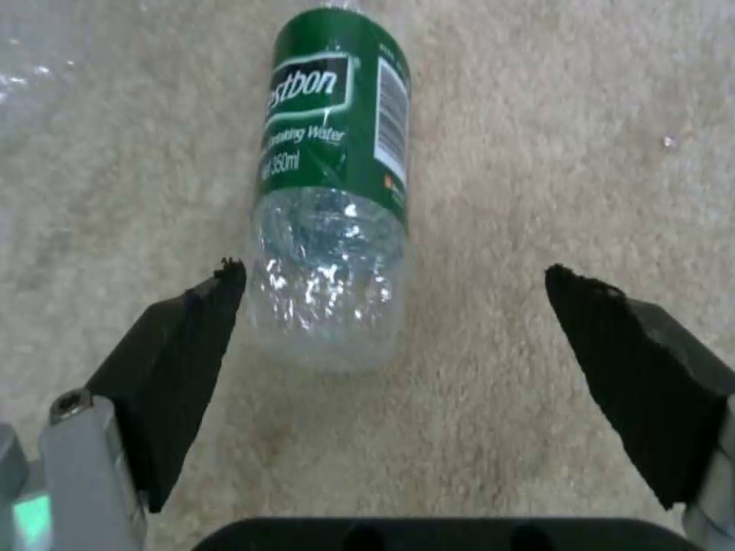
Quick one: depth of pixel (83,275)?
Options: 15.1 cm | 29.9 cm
15.1 cm
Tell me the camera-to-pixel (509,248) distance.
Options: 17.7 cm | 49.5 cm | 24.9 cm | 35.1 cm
17.7 cm
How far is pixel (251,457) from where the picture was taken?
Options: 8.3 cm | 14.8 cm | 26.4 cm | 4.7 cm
14.8 cm
